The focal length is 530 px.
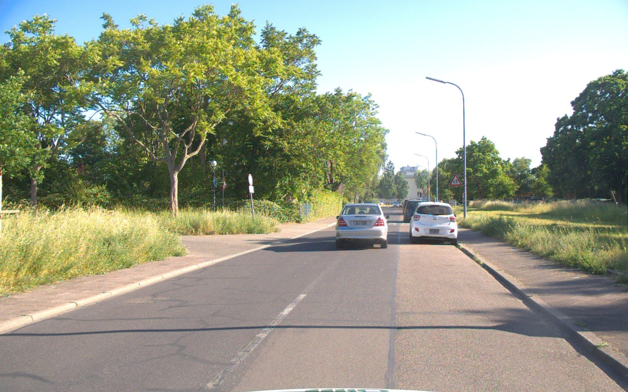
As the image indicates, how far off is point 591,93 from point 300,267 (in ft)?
207

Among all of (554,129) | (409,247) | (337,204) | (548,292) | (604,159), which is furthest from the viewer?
(554,129)

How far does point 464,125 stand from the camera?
1305 inches

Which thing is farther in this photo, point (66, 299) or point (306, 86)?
point (306, 86)

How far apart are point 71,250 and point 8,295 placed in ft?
6.94

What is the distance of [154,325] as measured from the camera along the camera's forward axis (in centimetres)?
685

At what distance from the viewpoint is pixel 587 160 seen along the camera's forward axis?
214 feet

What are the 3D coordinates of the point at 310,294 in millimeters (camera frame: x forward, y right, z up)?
(8779, -137, -1609)

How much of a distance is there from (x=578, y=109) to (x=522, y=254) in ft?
193

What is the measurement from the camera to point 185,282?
10.9 metres

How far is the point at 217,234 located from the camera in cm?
2575

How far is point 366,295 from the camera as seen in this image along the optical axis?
28.8ft

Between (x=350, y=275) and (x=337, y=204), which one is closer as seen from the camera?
(x=350, y=275)

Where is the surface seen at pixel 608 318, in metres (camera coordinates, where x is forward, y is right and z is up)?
(6.70, 3.67, -1.52)

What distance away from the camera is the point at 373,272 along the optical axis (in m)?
11.6

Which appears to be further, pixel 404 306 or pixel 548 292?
pixel 548 292

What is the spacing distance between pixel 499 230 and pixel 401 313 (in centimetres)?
1400

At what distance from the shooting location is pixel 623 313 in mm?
6919

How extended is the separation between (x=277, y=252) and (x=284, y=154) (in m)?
16.4

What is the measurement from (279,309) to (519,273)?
5759 millimetres

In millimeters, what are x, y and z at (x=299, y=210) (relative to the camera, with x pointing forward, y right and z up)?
(37816, -1390, -1203)

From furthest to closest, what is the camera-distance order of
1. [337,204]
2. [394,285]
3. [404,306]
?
[337,204] > [394,285] > [404,306]

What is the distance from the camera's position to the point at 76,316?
24.8 ft
